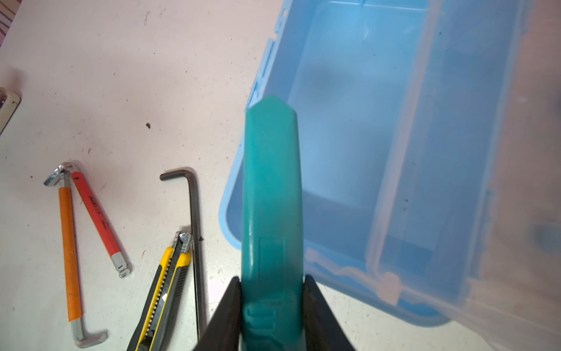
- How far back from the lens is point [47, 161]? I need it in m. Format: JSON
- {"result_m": 0.293}
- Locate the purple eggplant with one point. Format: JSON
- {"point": null}
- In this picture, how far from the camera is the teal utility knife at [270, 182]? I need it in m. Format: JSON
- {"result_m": 0.086}
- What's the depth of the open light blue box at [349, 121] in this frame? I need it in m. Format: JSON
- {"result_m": 0.204}
